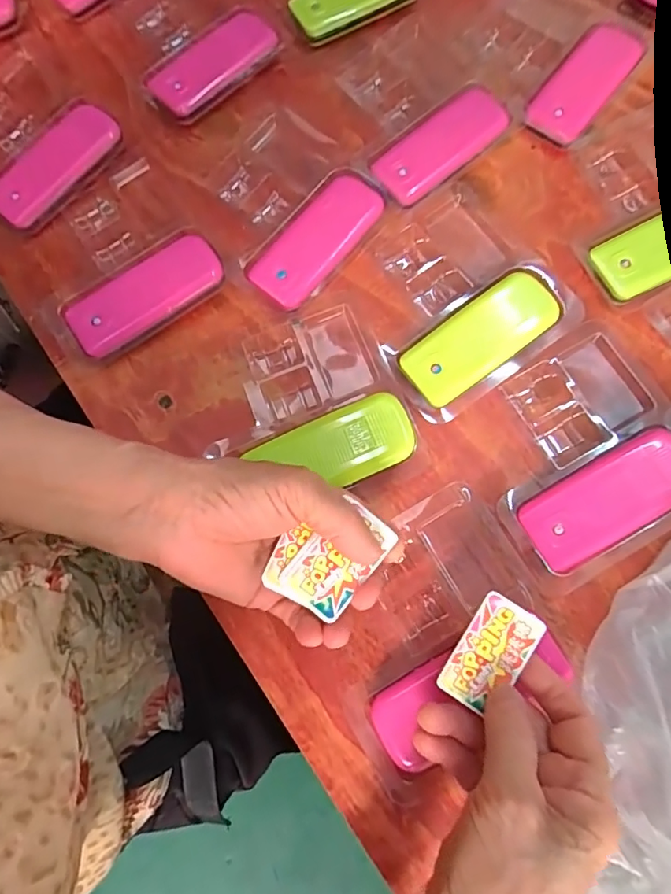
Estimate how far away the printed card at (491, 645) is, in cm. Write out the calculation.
Opposite edges: (520, 606), (461, 704)
Physical span ≈ 5.5 cm
Apparent span = √((520 - 461)² + (704 - 606)²) = 114 px
Focal length ≈ 520 px
Distance from the camera = focal length × physical span / apparent span = 520 × 5.5 / 114 = 25.1 cm
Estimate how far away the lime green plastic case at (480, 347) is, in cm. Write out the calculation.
Opposite edges: (414, 387), (549, 285)
Physical span ≈ 10.9 cm
Apparent span = √((549 - 414)² + (387 - 285)²) = 169 px
Distance from the camera = focal length × physical span / apparent span = 520 × 10.9 / 169 = 33.5 cm
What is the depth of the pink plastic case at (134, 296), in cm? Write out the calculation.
Opposite edges: (76, 339), (215, 252)
Physical span ≈ 10.9 cm
Apparent span = √((215 - 76)² + (339 - 252)²) = 164 px
Distance from the camera = focal length × physical span / apparent span = 520 × 10.9 / 164 = 34.6 cm
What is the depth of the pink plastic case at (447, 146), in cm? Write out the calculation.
Opposite edges: (385, 189), (498, 101)
Physical span ≈ 10.3 cm
Apparent span = √((498 - 385)² + (189 - 101)²) = 143 px
Distance from the camera = focal length × physical span / apparent span = 520 × 10.3 / 143 = 37.5 cm
